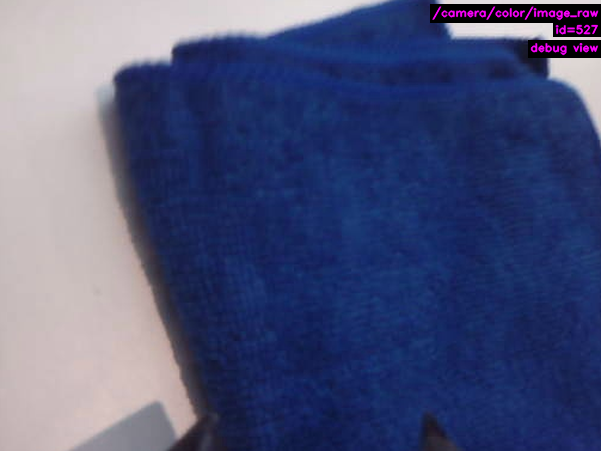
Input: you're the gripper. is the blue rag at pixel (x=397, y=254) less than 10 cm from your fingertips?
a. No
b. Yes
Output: b. Yes
